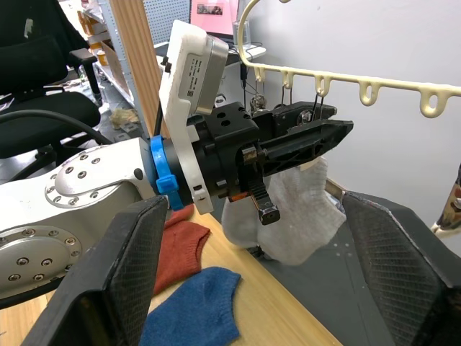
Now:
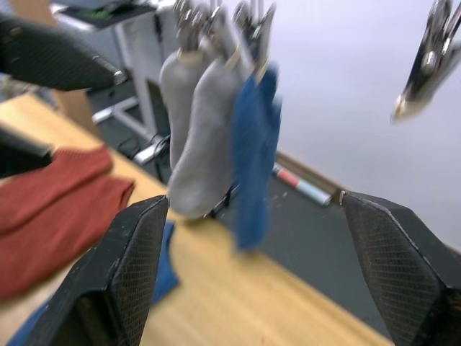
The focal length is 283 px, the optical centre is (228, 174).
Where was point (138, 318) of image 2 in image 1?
on the gripper
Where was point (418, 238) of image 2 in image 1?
on the gripper
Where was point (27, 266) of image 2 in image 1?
hidden
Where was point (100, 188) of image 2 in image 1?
[181, 232]
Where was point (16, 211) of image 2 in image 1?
hidden
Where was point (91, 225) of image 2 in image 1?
[171, 266]
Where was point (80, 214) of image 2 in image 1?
[163, 254]
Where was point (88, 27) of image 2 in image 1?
hidden
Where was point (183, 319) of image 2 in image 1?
out of view
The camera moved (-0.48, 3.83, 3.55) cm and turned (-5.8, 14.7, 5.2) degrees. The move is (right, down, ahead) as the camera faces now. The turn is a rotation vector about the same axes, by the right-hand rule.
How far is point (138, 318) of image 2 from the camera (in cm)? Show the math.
Match in image 1: it moves with the camera, so can't triangulate
Estimated depth ≈ 7.2 cm
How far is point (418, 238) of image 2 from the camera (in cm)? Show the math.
Match in image 1: it moves with the camera, so can't triangulate
Estimated depth ≈ 6.7 cm
